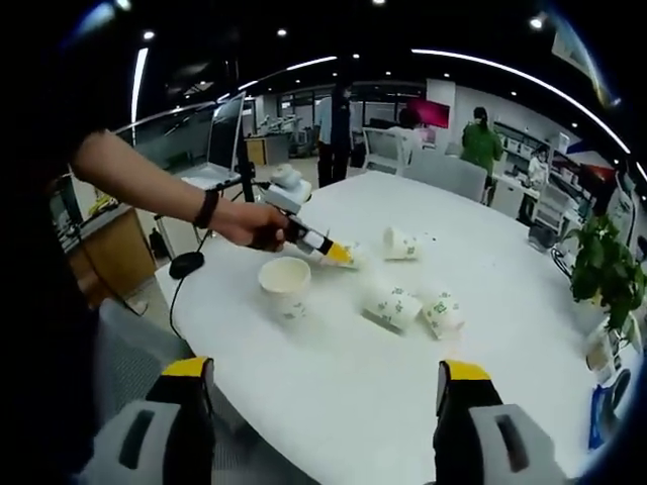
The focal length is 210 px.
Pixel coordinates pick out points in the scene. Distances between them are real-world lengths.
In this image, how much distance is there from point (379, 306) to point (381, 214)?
0.428 m

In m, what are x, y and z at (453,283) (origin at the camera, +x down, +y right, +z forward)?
(0.054, 0.286, 0.405)

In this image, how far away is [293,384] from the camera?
0.826 ft

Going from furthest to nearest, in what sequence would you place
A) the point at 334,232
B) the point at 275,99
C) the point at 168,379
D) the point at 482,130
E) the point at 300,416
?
the point at 275,99, the point at 482,130, the point at 334,232, the point at 300,416, the point at 168,379

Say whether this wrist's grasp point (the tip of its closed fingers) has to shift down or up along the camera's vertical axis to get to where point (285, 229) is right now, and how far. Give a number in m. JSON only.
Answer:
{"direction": "up", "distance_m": 0.102}

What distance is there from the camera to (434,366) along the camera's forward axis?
0.262m

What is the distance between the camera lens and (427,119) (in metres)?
2.056

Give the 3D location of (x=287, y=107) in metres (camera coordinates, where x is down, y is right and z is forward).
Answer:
(-4.214, -1.011, 4.758)

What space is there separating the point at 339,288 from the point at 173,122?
6187mm

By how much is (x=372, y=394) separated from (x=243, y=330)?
0.735ft

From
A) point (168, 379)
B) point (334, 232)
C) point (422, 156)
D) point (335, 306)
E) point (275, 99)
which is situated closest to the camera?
point (168, 379)

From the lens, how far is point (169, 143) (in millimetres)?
3775

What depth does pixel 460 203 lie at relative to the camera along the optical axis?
816 millimetres

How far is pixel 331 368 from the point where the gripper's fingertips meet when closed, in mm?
176

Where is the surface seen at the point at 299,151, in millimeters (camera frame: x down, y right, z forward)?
(-2589, -581, 4611)

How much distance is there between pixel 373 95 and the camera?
390.4 centimetres

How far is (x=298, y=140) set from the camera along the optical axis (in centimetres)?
456.7

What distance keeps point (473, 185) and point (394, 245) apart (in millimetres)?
818

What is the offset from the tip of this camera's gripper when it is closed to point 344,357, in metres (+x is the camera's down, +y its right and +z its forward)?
(0.089, 0.018, 0.160)

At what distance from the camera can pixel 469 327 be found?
1.015ft

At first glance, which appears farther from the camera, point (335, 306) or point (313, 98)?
point (313, 98)

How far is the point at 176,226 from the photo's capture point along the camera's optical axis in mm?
2139

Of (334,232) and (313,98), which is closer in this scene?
(334,232)

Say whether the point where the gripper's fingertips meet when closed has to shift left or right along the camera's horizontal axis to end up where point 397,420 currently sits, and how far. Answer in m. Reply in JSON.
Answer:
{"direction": "right", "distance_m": 0.083}

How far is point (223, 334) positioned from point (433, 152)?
1.191 meters

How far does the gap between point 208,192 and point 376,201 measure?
0.623 meters

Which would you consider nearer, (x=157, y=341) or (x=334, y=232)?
(x=157, y=341)
